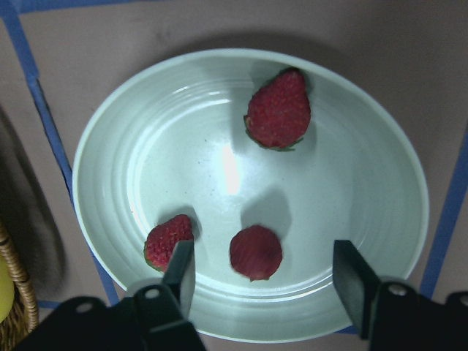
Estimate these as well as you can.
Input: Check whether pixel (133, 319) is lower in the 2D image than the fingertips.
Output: Yes.
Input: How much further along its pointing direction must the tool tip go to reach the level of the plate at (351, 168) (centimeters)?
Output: Counting only the direction the gripper points, the plate at (351, 168) is ahead of the jaw tips by 3.2 cm.
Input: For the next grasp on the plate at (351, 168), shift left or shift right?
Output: The plate at (351, 168) lies to the gripper's right.
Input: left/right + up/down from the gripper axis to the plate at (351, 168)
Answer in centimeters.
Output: The alignment correction needed for the plate at (351, 168) in the gripper frame is 4.7 cm to the right and 3.6 cm up.
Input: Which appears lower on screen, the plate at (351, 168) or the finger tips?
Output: The finger tips are lower in the picture.
